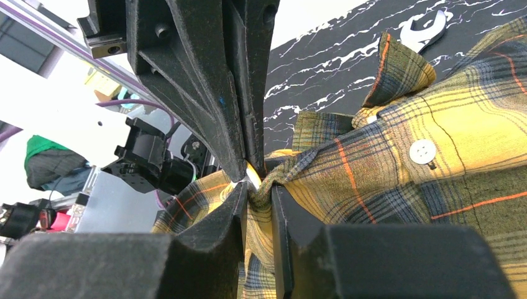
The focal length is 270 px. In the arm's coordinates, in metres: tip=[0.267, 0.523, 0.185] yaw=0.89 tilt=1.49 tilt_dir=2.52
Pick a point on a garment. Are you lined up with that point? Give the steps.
Garment: at (350, 174)
Spot straight below the gripper: (249, 184)
Gap right in the image ≈ 0.049 m
Gap up in the image ≈ 0.002 m
Image right, in the arm's axes = (cos(yaw), sin(yaw)) = (cos(0.89), sin(0.89)) = (0.629, 0.777)
Image up, in the arm's axes = (-sin(yaw), cos(yaw)) = (-0.777, 0.629)
Move = gap right × image right + gap up × image up = 0.049 × (0.629, 0.777) + 0.002 × (-0.777, 0.629) = (0.029, 0.039) m
Goal = tip + move = (0.267, 0.523) + (0.029, 0.039) = (0.296, 0.562) m
Length of the move = √(0.029² + 0.039²) = 0.049 m
Lined up (within 0.02 m)? 0.049 ≥ 0.02, so no
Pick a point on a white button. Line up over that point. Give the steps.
White button: at (423, 149)
Spot straight below the gripper: (249, 184)
Gap right in the image ≈ 0.086 m
Gap up in the image ≈ 0.009 m
Image right, in the arm's axes = (cos(yaw), sin(yaw)) = (cos(0.89), sin(0.89)) = (0.629, 0.777)
Image up, in the arm's axes = (-sin(yaw), cos(yaw)) = (-0.777, 0.629)
Move = gap right × image right + gap up × image up = 0.086 × (0.629, 0.777) + 0.009 × (-0.777, 0.629) = (0.047, 0.072) m
Goal = tip + move = (0.267, 0.523) + (0.047, 0.072) = (0.314, 0.595) m
Length of the move = √(0.047² + 0.072²) = 0.086 m
Already lined up (within 0.02 m)? 0.086 ≥ 0.02, so no
